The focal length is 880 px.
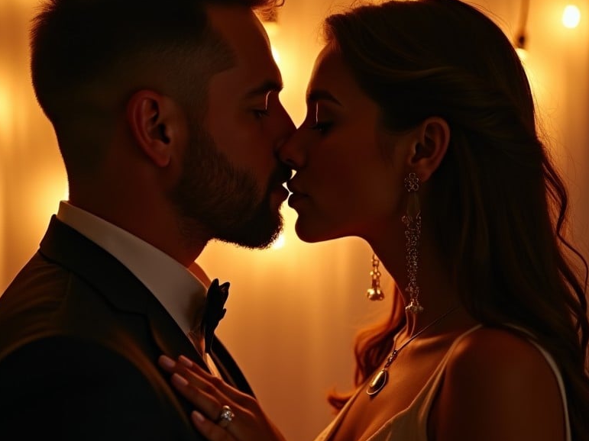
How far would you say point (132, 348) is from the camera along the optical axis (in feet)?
3.72

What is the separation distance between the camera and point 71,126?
1.38 m

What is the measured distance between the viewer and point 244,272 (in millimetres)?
2189

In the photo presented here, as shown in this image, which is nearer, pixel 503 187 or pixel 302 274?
pixel 503 187

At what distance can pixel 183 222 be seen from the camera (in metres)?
1.39

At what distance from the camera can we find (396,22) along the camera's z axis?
152cm

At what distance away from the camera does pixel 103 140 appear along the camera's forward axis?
4.44ft

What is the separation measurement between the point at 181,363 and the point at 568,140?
4.67ft

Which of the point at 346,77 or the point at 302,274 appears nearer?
the point at 346,77

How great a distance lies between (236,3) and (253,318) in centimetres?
92

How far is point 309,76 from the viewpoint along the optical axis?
2198mm

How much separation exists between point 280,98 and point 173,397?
3.90ft

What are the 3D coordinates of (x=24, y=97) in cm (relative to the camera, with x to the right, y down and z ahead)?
(-66, -30, 215)

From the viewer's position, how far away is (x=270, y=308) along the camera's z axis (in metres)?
2.21

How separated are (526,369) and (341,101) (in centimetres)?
55

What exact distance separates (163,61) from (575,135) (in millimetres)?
1274

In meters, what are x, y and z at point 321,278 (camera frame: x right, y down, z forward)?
(0.07, 0.15, 2.22)

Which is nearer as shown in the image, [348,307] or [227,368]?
[227,368]

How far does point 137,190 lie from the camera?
1.35 metres

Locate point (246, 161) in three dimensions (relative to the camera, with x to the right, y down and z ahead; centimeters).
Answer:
(-8, -10, 144)

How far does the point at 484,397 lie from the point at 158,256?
0.52 metres
